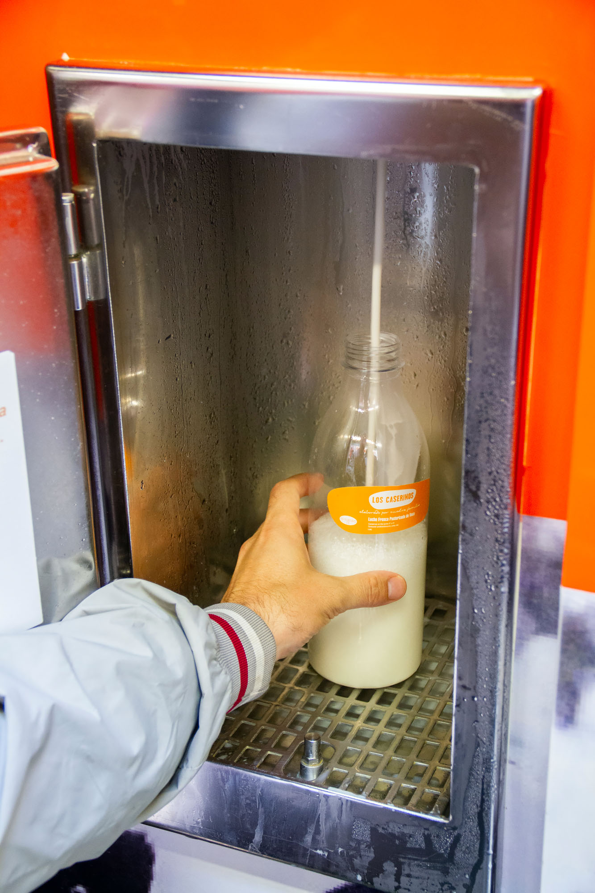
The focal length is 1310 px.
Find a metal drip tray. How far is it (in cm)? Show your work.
Pixel: (358, 727)
Edges: (215, 741), (451, 718)
Span in the image = √((451 - 215)² + (741 - 718)²) = 237 px
Physical span ≈ 17.4 cm
Depth = focal length × physical span / span in the image = 1310 × 17.4 / 237 = 96.2 cm
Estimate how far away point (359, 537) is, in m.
0.982
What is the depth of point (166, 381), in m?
0.987
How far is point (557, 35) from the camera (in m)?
0.744
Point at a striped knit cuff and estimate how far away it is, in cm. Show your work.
Pixel: (244, 649)
Edges: (231, 603), (256, 696)
Span in the image = √((256 - 231)² + (696 - 603)²) = 96 px
Physical span ≈ 6.5 cm
Depth = focal length × physical span / span in the image = 1310 × 6.5 / 96 = 88.7 cm
